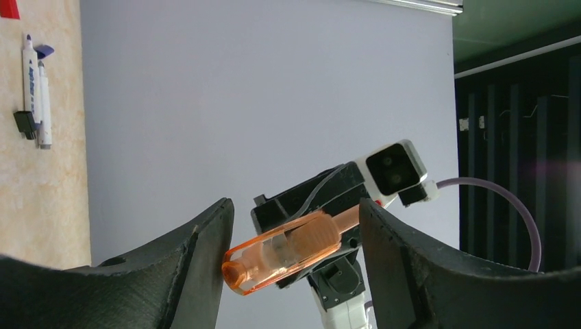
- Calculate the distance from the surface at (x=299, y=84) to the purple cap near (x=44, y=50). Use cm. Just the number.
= 49.0
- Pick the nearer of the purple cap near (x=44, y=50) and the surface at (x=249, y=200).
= purple cap near (x=44, y=50)
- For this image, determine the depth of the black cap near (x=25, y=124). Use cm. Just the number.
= 33.8
